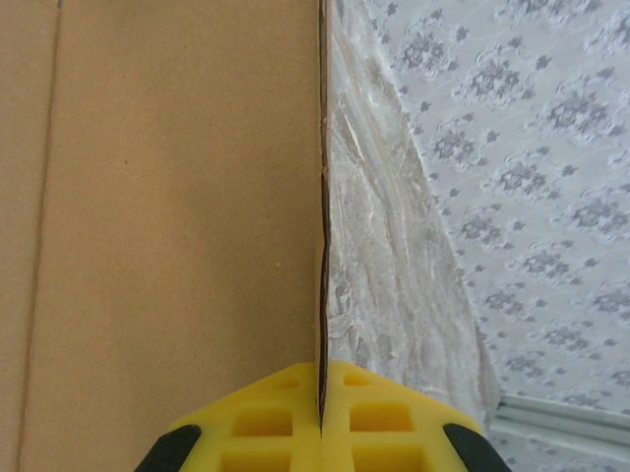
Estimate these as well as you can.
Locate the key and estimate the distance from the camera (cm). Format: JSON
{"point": null, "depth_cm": null}

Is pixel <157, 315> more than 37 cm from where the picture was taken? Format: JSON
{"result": false}

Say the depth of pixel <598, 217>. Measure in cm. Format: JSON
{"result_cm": 41.2}

